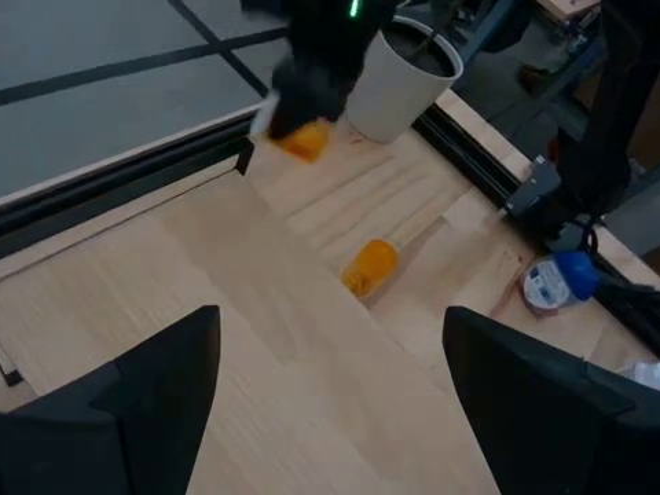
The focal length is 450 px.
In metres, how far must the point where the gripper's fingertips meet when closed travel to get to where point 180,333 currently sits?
0.040

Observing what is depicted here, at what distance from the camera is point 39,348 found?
222 mm

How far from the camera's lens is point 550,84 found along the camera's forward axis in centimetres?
245.2

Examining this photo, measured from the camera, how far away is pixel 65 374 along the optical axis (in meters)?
0.221

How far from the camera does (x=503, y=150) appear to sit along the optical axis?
836 mm

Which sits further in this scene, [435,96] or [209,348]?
[435,96]

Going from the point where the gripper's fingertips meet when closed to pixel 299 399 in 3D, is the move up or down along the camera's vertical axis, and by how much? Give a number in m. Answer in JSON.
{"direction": "down", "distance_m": 0.073}

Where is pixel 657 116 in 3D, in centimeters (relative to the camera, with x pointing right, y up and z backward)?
(159.4, 64.0, -228.2)

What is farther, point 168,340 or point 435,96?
point 435,96

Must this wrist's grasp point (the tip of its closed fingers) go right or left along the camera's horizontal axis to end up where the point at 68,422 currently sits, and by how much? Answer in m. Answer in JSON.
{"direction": "left", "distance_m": 0.033}

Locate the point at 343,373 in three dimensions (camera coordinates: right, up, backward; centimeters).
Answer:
(0.8, -8.2, -29.2)

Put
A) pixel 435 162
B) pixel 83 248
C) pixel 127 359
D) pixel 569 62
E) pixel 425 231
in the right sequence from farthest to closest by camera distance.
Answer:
pixel 569 62, pixel 435 162, pixel 425 231, pixel 83 248, pixel 127 359

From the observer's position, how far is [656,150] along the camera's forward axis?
2356 mm

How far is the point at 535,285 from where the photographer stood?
0.621m

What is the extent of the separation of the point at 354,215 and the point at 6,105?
56.72 inches

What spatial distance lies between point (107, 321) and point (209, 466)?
0.099m

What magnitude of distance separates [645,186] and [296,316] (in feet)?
8.015

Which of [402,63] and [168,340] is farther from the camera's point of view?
[402,63]

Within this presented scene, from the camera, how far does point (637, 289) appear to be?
2.234 ft

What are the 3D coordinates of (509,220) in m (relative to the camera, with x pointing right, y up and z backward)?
(0.285, 0.043, -0.733)

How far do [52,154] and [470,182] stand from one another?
4.285ft

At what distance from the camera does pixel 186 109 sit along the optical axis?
1751 millimetres

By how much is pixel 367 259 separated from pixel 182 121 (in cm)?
145.7

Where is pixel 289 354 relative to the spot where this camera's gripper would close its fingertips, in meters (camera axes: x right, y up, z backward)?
(-0.028, -0.048, -0.174)

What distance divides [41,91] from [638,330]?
1.813 meters

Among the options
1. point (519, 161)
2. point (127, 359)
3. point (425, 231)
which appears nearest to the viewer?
point (127, 359)

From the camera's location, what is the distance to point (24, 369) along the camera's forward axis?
0.702ft
